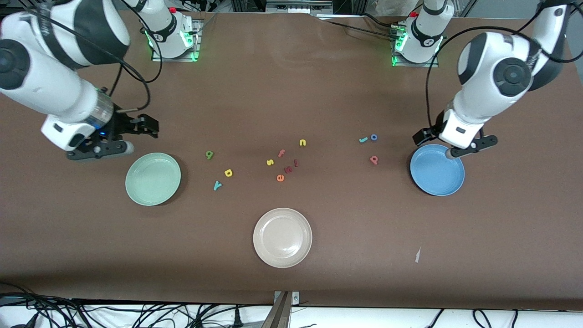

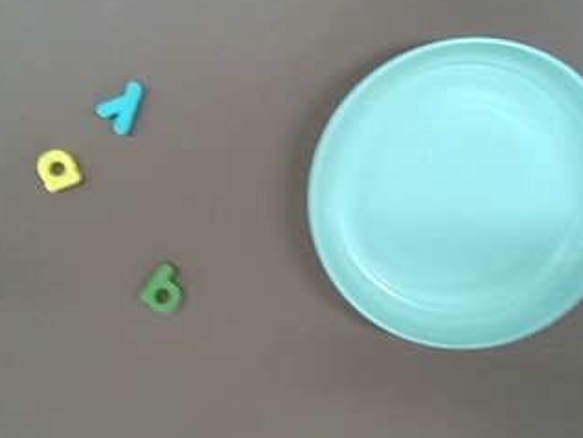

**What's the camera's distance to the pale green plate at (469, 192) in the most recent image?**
46.5 centimetres

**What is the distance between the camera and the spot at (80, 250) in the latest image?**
48.8 centimetres

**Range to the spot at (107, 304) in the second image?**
49.5 centimetres

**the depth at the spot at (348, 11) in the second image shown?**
44.9 centimetres

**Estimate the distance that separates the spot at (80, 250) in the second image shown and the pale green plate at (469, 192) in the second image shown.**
26.5 centimetres

